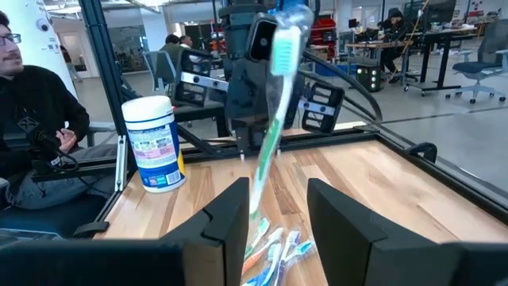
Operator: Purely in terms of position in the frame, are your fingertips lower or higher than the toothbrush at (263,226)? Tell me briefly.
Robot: The fingertips are higher in the frame.
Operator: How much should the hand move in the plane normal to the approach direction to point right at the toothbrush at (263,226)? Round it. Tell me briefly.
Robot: Go 1 cm to the right and 25 cm down.
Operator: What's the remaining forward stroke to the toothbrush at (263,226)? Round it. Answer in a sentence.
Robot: The gripper's remaining advance to be level with the toothbrush at (263,226) is 30 cm.
